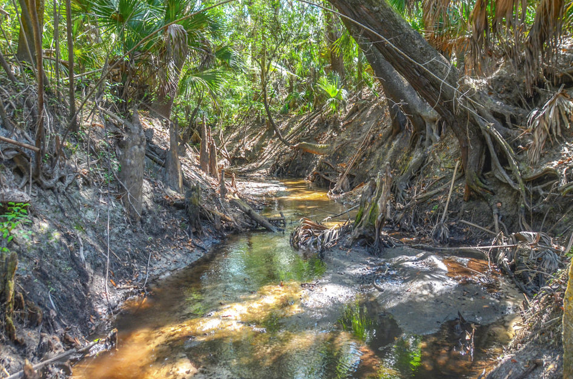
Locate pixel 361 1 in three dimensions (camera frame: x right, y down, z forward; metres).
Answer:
(1.14, -2.88, 5.80)

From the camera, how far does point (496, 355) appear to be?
329 cm

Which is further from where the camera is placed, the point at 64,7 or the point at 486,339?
the point at 64,7

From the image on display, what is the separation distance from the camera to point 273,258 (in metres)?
6.18

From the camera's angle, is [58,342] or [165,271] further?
[165,271]

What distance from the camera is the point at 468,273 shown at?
500 centimetres

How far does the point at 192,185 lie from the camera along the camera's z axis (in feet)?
25.3

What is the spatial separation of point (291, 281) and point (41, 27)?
4889mm

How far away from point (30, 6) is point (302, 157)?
44.3ft

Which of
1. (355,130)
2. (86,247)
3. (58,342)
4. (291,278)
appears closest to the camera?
(58,342)

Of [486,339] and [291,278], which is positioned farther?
[291,278]

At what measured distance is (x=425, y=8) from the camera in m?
5.75

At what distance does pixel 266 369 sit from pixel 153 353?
111 centimetres

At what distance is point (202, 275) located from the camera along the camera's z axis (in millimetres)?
5514

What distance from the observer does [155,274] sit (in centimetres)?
534

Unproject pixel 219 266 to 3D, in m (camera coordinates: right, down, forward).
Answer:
(-1.04, 1.20, 5.85)

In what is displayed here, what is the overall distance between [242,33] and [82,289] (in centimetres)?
1093

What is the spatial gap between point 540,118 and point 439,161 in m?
2.30

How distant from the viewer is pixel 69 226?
452cm

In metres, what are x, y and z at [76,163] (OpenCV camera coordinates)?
(-2.99, -0.37, 5.41)

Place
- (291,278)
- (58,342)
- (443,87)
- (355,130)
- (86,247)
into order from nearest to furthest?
(58,342)
(86,247)
(291,278)
(443,87)
(355,130)

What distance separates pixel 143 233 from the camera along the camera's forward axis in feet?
18.9

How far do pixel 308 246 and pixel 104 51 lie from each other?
5.98 meters
